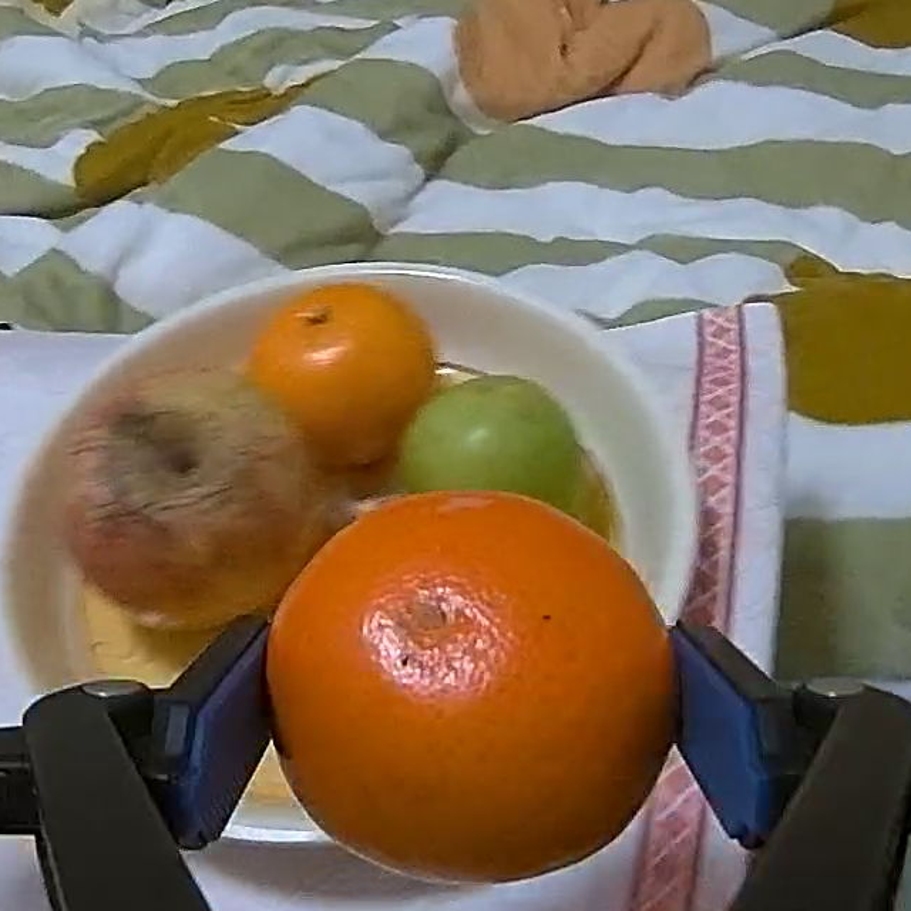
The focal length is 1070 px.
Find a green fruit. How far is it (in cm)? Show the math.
Pixel: (486, 432)
Edges: (409, 426), (582, 450)
Span in the image = sqrt((582 - 409)^2 + (450 - 426)^2) = 175 px
Physical span: about 4.8 cm
Depth = focal length * physical span / span in the image = 1070 * 4.8 / 175 = 29.3 cm
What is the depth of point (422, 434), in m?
0.293
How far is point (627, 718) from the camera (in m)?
0.118
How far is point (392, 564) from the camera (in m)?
0.125
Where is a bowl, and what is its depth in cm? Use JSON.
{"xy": [74, 638], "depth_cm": 28.8}
